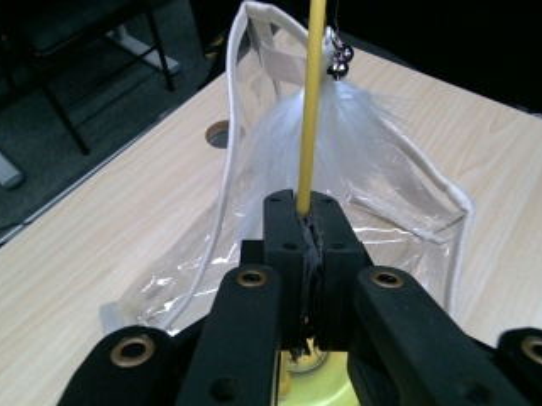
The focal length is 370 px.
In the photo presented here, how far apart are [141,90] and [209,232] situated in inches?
51.43

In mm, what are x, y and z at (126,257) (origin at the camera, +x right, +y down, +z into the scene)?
(-148, 56, 374)

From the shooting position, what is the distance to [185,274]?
1.166 ft

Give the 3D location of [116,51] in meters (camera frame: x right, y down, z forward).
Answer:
(-0.709, -0.693, 1.663)

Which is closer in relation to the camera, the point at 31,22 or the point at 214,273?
the point at 214,273

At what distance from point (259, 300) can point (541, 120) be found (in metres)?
0.533

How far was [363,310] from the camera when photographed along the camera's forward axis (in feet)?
0.232

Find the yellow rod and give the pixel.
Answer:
[310,102]

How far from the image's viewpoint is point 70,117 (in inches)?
56.29

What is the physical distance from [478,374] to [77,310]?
14.63 inches

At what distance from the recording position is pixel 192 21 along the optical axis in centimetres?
179.1

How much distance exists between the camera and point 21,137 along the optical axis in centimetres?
138.2

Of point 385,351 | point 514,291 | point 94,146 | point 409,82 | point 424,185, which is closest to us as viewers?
point 385,351

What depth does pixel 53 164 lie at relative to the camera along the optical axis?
1303 mm

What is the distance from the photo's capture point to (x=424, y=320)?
62 millimetres

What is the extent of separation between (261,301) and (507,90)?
821mm

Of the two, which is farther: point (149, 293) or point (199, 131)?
point (199, 131)

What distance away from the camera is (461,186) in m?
0.407
